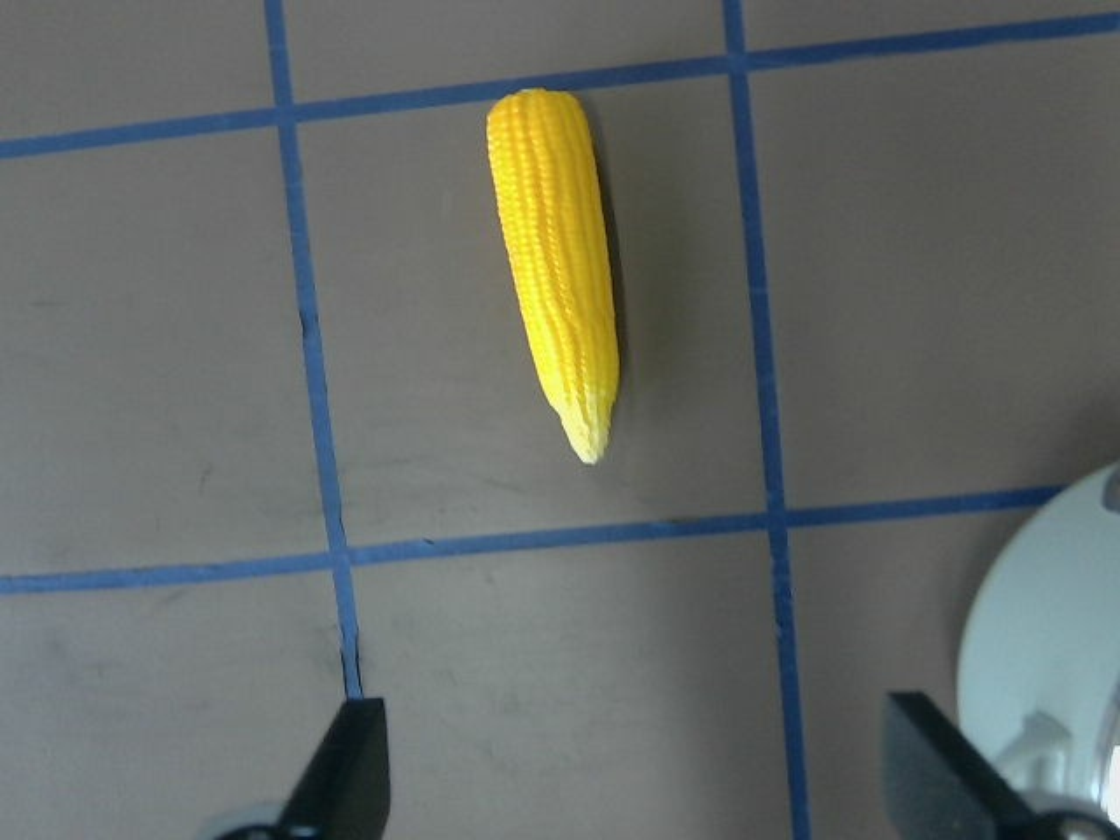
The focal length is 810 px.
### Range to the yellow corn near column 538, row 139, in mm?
The camera is 380 millimetres from the yellow corn near column 538, row 139.

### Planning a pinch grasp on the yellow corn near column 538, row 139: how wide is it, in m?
Looks like 0.046 metres.

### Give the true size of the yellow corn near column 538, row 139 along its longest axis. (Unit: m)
I'd guess 0.183 metres.

